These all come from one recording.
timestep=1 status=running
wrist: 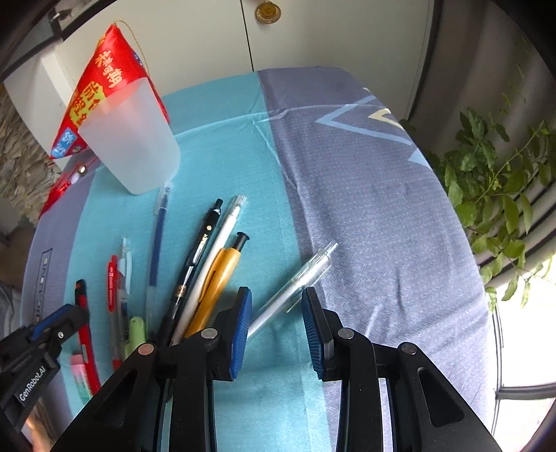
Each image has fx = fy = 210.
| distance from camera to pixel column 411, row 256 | 130 mm |
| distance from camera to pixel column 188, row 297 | 127 mm |
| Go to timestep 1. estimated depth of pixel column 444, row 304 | 110 mm |
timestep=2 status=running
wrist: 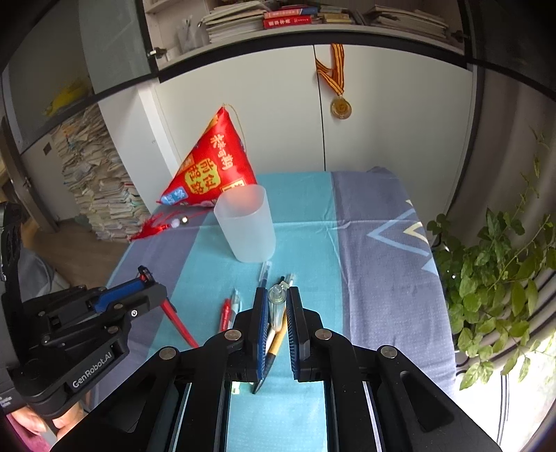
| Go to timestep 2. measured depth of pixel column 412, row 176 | 617 mm |
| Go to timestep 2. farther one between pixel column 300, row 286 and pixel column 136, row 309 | pixel column 300, row 286 |
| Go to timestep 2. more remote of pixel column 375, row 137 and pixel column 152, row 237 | pixel column 375, row 137 |
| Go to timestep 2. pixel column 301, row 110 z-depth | 541 mm |
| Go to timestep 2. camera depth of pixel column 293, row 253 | 319 mm |
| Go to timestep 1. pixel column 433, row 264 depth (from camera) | 125 mm |
